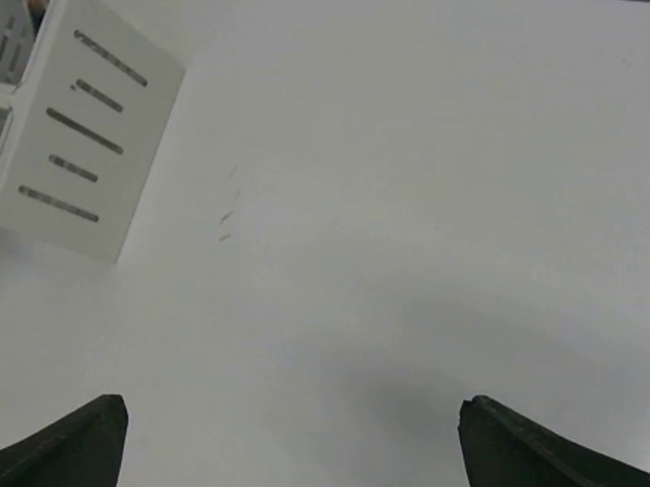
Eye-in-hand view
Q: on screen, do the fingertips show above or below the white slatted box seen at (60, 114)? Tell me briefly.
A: In the image, the fingertips are below the white slatted box seen at (60, 114).
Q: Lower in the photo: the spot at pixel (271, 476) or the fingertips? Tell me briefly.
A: The spot at pixel (271, 476) is lower in the photo.
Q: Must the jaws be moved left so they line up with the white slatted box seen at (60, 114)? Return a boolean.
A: True
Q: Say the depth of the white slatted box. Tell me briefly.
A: Depth: 45 cm.
